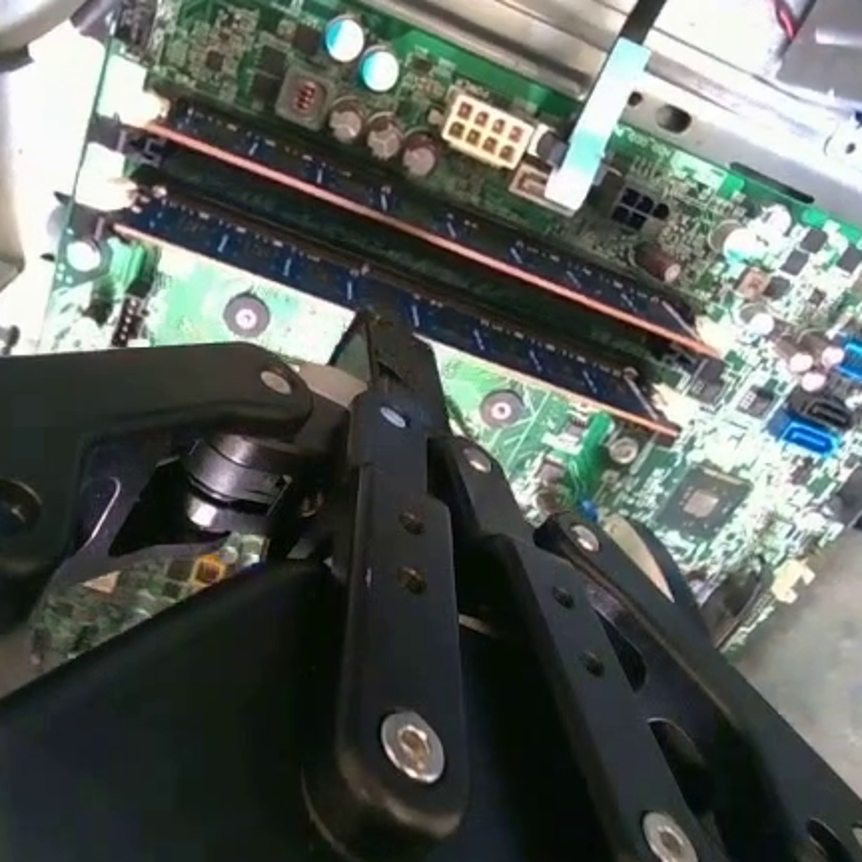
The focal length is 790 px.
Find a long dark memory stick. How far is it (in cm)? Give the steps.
Pixel: (192, 124)
Opposite edges: (167, 114), (691, 325)
Size in the image = √((691 - 167)² + (325 - 114)²) = 565 px
Physical size ≈ 12.9 cm
Distance = focal length · physical size / size in the image = 790 · 12.9 / 565 = 18.0 cm
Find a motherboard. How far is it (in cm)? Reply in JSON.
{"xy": [697, 360], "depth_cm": 19.6}
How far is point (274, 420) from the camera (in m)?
0.105
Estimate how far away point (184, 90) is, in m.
0.181
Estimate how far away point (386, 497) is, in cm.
9.3
